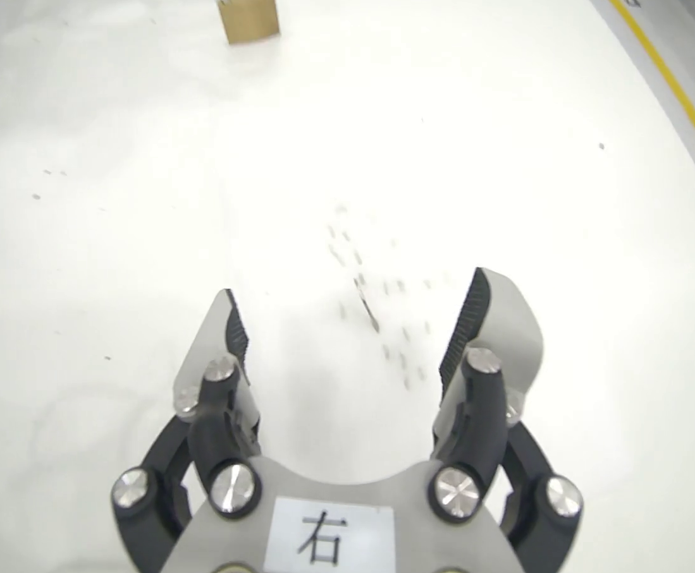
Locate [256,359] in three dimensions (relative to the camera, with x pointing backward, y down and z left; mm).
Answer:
(-176, 43, 52)

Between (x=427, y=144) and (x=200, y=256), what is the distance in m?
0.180

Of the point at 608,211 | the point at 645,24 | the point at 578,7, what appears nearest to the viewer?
the point at 608,211

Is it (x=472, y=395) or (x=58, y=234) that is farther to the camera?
(x=58, y=234)

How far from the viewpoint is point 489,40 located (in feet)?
0.869

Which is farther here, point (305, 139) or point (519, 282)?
point (305, 139)

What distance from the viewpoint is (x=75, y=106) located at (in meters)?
0.222

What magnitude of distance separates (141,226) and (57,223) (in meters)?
0.064

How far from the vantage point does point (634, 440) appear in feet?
0.577

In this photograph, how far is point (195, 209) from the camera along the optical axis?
20.1 centimetres

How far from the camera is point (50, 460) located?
15.5 cm

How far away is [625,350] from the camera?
0.629 ft

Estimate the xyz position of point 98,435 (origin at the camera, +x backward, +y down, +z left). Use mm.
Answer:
(-161, 86, 142)

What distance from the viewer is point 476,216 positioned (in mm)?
211

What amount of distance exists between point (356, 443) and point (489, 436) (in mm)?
115

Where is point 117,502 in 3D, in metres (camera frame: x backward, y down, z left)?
(-0.063, 0.050, 0.052)

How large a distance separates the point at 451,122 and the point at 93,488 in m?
0.338

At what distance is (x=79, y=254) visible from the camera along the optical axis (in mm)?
188

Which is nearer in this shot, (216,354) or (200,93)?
(216,354)

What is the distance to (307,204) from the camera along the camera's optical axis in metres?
0.205

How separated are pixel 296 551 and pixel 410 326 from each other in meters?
0.146

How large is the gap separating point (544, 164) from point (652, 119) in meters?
0.138

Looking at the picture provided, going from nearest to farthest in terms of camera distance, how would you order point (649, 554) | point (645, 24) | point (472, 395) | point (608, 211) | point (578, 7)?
point (472, 395) < point (649, 554) < point (608, 211) < point (578, 7) < point (645, 24)
